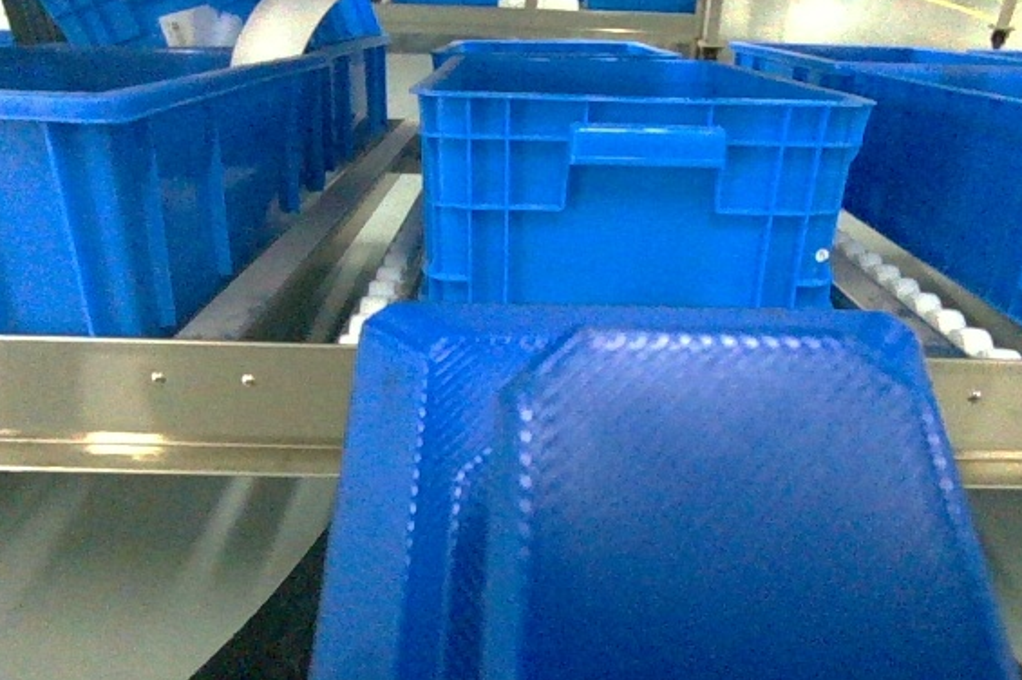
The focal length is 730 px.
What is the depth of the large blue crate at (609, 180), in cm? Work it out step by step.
Physical size: about 28.9 cm
Endpoints: (426, 178), (844, 183)
Apparent size = sqrt((844 - 426)^2 + (183 - 178)^2) = 418 px
Distance from the camera = focal length * physical size / apparent size = 730 * 28.9 / 418 = 50.5 cm
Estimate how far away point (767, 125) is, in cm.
48.3
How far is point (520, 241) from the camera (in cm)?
51.8
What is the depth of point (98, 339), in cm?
44.9
